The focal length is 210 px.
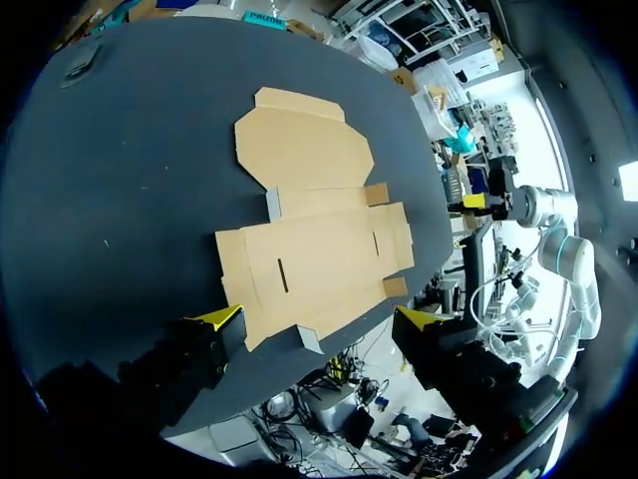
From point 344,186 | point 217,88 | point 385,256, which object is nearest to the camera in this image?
point 217,88

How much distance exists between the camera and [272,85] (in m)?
0.279

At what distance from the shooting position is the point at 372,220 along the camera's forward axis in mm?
375

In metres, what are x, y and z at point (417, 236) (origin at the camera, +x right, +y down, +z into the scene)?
(0.237, 0.004, 0.481)

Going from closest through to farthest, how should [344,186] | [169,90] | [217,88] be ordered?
[169,90] < [217,88] < [344,186]

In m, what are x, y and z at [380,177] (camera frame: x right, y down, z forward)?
(0.123, -0.118, 0.413)

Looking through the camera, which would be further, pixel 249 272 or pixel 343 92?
pixel 343 92

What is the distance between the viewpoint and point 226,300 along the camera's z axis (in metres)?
0.211

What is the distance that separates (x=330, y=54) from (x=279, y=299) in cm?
56.1

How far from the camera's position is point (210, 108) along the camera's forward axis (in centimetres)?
21.7

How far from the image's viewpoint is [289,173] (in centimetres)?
28.1

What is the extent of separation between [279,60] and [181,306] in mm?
429

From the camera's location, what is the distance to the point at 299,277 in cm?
27.2

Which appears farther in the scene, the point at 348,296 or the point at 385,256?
the point at 385,256

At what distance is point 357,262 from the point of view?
13.37 inches

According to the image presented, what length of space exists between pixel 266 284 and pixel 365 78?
1.888ft

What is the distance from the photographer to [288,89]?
298 millimetres

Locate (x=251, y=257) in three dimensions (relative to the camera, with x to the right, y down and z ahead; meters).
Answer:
(-0.081, 0.027, 0.236)

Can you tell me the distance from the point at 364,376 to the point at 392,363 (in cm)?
39.2

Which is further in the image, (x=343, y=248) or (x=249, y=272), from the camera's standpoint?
(x=343, y=248)

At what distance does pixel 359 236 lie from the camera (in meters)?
0.350

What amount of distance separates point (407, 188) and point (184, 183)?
1.529ft

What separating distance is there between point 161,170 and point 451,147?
178.3 cm
